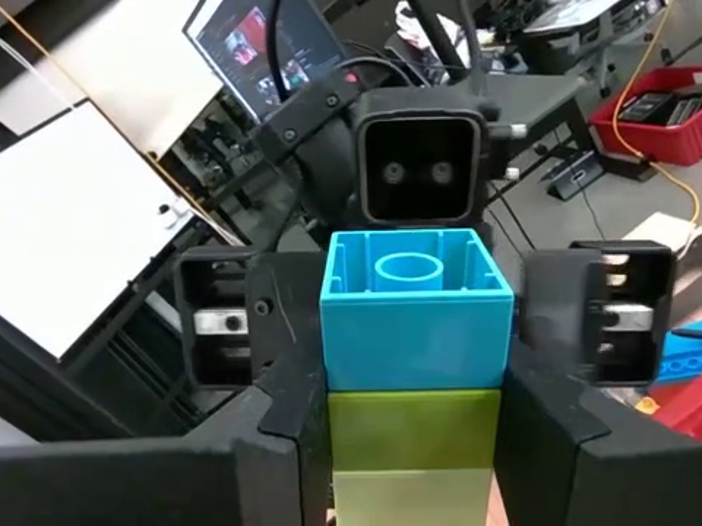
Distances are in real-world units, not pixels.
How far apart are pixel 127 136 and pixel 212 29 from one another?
191.1 centimetres

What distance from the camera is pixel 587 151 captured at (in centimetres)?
235.6

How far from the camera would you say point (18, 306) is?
7.116 ft

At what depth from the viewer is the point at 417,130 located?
174 mm

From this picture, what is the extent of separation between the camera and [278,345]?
0.552ft

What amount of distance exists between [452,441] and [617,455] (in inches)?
1.60

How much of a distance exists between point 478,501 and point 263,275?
10.1 cm

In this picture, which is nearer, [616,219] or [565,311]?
[565,311]

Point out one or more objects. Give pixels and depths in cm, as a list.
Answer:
- blue block [417, 329]: 8.1 cm
- green block [348, 417]: 8.8 cm

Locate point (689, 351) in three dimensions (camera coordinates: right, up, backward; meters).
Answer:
(0.366, -0.096, -0.495)

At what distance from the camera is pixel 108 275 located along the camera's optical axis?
2.44 meters

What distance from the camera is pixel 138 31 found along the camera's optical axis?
2.58 meters

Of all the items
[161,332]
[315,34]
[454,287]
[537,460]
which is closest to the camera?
[537,460]

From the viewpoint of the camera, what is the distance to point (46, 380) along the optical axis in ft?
7.40

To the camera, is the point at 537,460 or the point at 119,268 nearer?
the point at 537,460

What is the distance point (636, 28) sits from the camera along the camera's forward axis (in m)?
2.84

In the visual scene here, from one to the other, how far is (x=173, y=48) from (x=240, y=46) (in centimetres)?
190.0

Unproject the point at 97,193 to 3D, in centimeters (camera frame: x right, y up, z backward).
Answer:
(-131.9, 36.1, -248.6)
